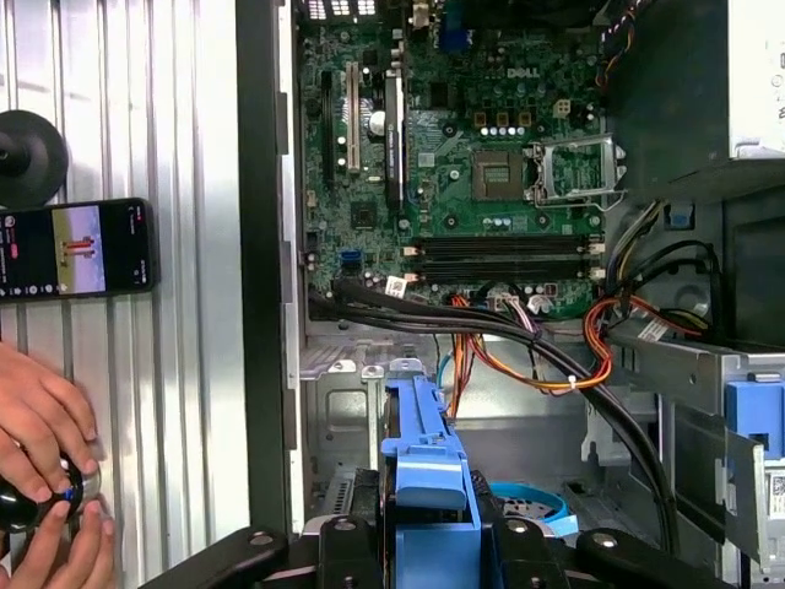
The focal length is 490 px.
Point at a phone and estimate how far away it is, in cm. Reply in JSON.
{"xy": [75, 250], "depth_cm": 40.6}
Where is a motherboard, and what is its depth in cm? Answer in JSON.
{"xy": [432, 119], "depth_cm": 39.9}
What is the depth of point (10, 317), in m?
0.420
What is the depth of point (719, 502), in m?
0.256
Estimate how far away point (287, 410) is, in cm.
25.1
